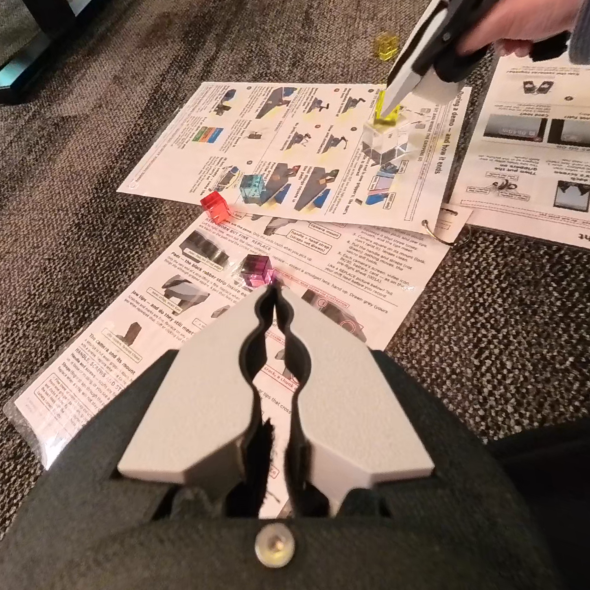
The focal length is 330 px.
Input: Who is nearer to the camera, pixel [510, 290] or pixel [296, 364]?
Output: That would be pixel [296, 364].
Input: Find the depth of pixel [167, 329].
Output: Its depth is about 34.0 centimeters.
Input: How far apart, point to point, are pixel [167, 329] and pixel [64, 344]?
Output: My estimate is 12.3 centimeters.
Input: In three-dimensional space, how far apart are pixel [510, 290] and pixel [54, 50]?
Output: ~102.7 centimeters
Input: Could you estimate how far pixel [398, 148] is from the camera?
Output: Its depth is about 42.2 centimeters.
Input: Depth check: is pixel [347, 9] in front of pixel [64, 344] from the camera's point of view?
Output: no
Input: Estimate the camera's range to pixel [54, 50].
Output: That's 76.6 centimeters.
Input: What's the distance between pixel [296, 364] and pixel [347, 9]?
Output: 80.1 centimeters or so.
